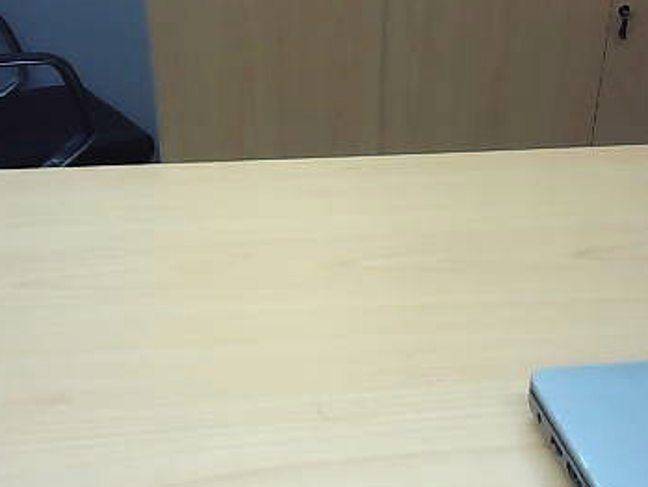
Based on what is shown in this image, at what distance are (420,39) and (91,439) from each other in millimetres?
1631

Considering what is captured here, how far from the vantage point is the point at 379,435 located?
377 millimetres

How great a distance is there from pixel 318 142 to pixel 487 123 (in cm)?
39.8

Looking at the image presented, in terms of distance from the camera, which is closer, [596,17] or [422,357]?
[422,357]

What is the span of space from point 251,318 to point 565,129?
1682mm

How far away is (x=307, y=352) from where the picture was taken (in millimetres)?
443

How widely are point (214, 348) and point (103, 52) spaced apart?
202.4 cm

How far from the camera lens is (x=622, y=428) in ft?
1.140

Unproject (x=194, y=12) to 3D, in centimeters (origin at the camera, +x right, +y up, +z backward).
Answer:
(-27.5, 48.8, -180.3)

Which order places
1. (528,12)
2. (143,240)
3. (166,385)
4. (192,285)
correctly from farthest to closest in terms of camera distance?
(528,12), (143,240), (192,285), (166,385)

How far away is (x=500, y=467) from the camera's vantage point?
1.173ft

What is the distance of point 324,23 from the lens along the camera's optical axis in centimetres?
184.4

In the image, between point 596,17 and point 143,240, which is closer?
point 143,240

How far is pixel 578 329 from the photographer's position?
462 millimetres

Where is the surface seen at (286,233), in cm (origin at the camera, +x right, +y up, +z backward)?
(-2.6, 0.7, -58.7)

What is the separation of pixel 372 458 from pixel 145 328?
0.545 ft

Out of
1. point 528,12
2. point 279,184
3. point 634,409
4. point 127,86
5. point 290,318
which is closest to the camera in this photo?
point 634,409

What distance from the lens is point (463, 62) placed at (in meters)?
1.916

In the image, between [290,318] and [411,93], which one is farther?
[411,93]

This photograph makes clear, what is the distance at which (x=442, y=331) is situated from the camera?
461mm

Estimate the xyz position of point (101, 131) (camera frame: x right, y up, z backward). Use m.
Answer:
(-0.513, 0.258, -1.952)

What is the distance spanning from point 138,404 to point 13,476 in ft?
0.219

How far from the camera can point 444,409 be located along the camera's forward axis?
15.53 inches
